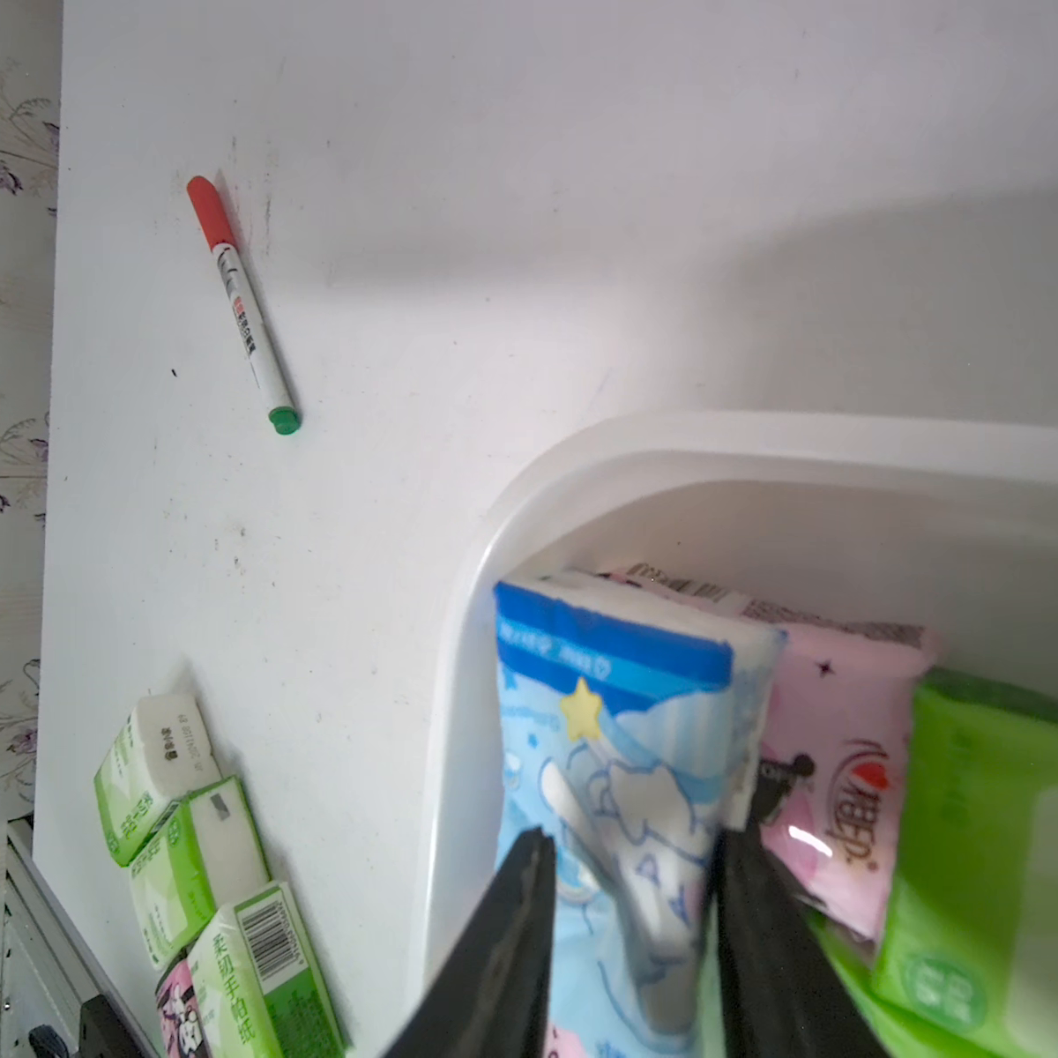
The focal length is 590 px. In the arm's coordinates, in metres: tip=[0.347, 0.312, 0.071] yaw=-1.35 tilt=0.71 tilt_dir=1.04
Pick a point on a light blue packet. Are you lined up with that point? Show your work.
Light blue packet: pixel (624, 723)
Going straight down, the gripper lands at: (621, 865)
Offset right in the picture ≈ 0.006 m
Offset up in the picture ≈ 0.024 m
Picture right, in the arm's axes = (cos(yaw), sin(yaw)) = (cos(-1.35), sin(-1.35)) = (0.219, -0.976)
Picture up, in the arm's axes = (-sin(yaw), cos(yaw)) = (0.976, 0.219)
Move = offset right * picture right + offset up * picture up = 0.006 * (0.219, -0.976) + 0.024 * (0.976, 0.219) = (0.025, -0.001) m
New position = tip + move = (0.347, 0.312) + (0.025, -0.001) = (0.372, 0.311) m
Length of the move = sqrt(0.025^2 + (-0.001)^2) = 0.025 m
Lined up (within 0.02 m)? 0.025 >= 0.02, so no
